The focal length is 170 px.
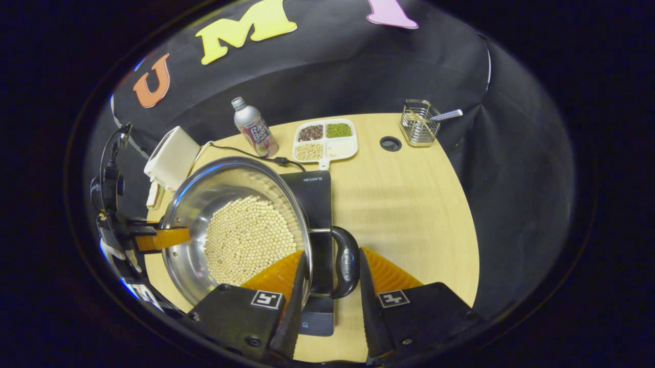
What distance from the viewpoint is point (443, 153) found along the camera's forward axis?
0.32m

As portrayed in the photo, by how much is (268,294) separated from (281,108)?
0.60 metres

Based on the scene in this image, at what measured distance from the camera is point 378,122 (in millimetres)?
404

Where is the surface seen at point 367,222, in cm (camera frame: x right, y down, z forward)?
(6.6, 6.6, 27.2)

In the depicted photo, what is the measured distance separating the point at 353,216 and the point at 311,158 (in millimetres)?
173

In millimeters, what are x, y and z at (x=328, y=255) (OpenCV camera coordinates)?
(0, 104, 206)

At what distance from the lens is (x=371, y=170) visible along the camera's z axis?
0.33m

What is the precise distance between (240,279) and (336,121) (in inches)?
17.84

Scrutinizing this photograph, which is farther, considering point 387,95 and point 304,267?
point 387,95

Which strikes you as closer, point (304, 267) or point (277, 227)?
point (304, 267)

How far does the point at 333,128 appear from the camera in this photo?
405mm

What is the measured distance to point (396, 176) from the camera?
310 mm

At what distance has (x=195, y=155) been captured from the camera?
1.558 feet

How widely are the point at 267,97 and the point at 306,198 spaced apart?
0.45 m

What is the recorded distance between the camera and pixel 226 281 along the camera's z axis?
0.18 metres

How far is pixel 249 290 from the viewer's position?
6.9 cm

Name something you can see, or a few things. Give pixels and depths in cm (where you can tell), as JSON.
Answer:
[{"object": "induction cooktop", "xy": [318, 194], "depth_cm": 27.1}, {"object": "pot", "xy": [190, 255]}, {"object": "table", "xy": [409, 205], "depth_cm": 27.5}]

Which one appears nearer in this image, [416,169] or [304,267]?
[304,267]
